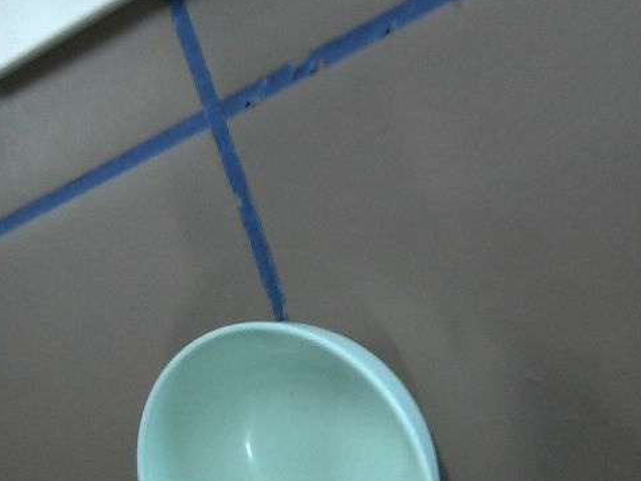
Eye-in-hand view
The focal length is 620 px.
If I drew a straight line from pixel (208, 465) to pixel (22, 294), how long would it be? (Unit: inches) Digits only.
6.6
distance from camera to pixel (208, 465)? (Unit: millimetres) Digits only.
298
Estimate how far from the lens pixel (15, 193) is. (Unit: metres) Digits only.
0.377
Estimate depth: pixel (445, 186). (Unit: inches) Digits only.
10.5
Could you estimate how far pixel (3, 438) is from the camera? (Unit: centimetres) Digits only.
40.2
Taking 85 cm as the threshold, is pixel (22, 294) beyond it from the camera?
No.
